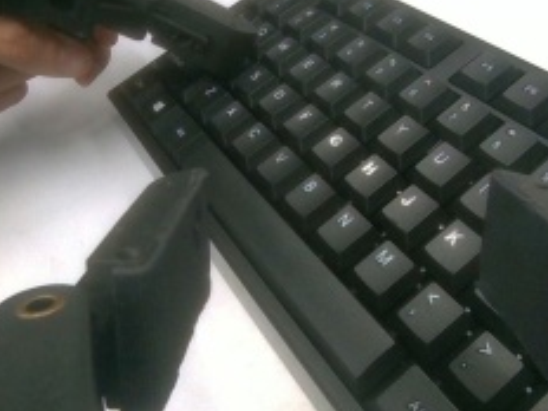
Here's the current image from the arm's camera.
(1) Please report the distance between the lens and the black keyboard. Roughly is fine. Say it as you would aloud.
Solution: Eighteen centimetres
